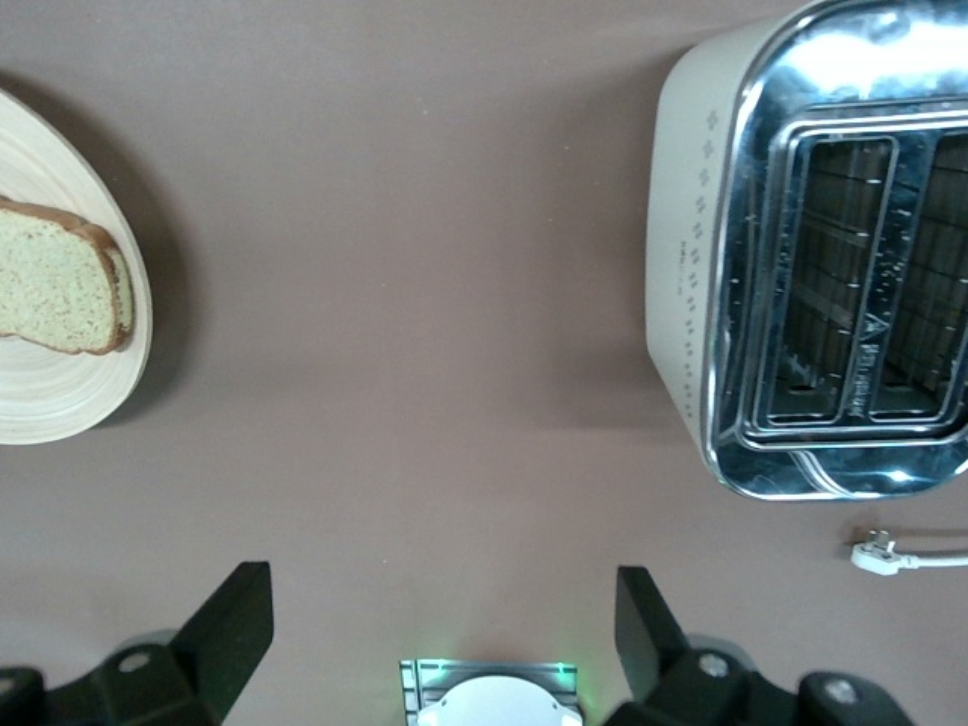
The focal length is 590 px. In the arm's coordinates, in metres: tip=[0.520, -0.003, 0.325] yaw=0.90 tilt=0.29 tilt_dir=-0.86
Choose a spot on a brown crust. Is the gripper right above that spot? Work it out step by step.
Brown crust: at (93, 233)
Spot straight below the gripper: (491, 281)
Error right in the image ≈ -0.285 m
Error up in the image ≈ 0.048 m
Image right, in the arm's axes = (cos(yaw), sin(yaw)) = (cos(0.90), sin(0.90)) = (0.622, 0.783)
Image up, in the arm's axes = (-sin(yaw), cos(yaw)) = (-0.783, 0.622)
Move = error right · image right + error up · image up = -0.285 · (0.622, 0.783) + 0.048 · (-0.783, 0.622) = (-0.215, -0.193) m
Goal = tip + move = (0.520, -0.003) + (-0.215, -0.193) = (0.305, -0.196) m
Distance to move = √((-0.215)² + (-0.193)²) = 0.289 m
Lined up (within 0.02 m)? 0.289 ≥ 0.02, so no
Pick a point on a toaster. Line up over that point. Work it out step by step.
Toaster: at (838, 105)
Spot straight below the gripper: (491, 281)
Error right in the image ≈ 0.153 m
Error up in the image ≈ 0.124 m
Image right, in the arm's axes = (cos(yaw), sin(yaw)) = (cos(0.90), sin(0.90)) = (0.622, 0.783)
Image up, in the arm's axes = (-sin(yaw), cos(yaw)) = (-0.783, 0.622)
Move = error right · image right + error up · image up = 0.153 · (0.622, 0.783) + 0.124 · (-0.783, 0.622) = (-0.002, 0.197) m
Goal = tip + move = (0.520, -0.003) + (-0.002, 0.197) = (0.518, 0.194) m
Distance to move = √((-0.002)² + 0.197²) = 0.197 m
Lined up before the move (within 0.02 m)? 0.197 ≥ 0.02, so no
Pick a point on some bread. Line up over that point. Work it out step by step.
Bread: at (65, 280)
Spot straight below the gripper: (491, 281)
Error right in the image ≈ -0.316 m
Error up in the image ≈ 0.014 m
Image right, in the arm's axes = (cos(yaw), sin(yaw)) = (cos(0.90), sin(0.90)) = (0.622, 0.783)
Image up, in the arm's axes = (-sin(yaw), cos(yaw)) = (-0.783, 0.622)
Move = error right · image right + error up · image up = -0.316 · (0.622, 0.783) + 0.014 · (-0.783, 0.622) = (-0.208, -0.239) m
Goal = tip + move = (0.520, -0.003) + (-0.208, -0.239) = (0.312, -0.242) m
Distance to move = √((-0.208)² + (-0.239)²) = 0.317 m
Lined up before the move (within 0.02 m)? 0.317 ≥ 0.02, so no
